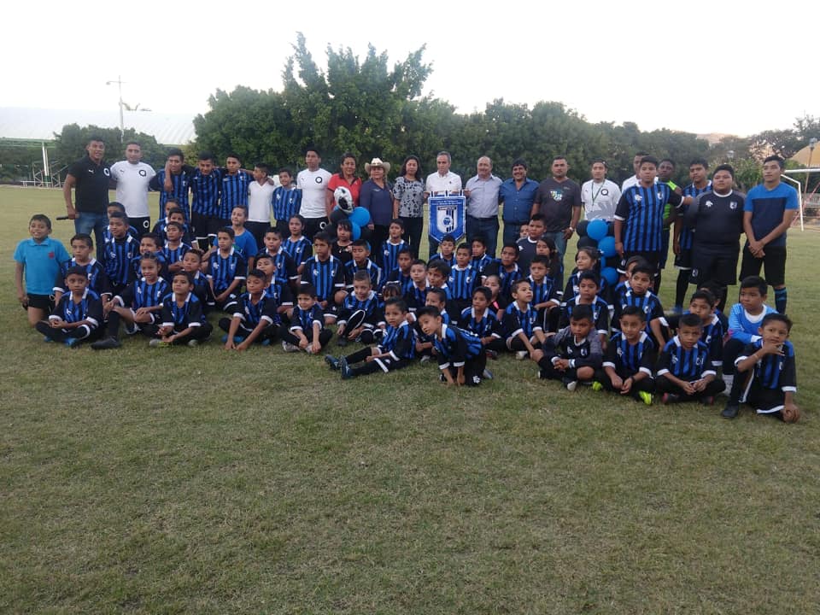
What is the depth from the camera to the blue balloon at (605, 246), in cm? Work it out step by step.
Edge pixels: (607, 236), (607, 258)
Actual size across the view ≈ 22.1 cm
Apparent size = 258 - 236 = 22 px
Focal length ≈ 610 px
Distance from the camera = focal length * actual size / apparent size = 610 * 22.1 / 22 = 612.8 cm
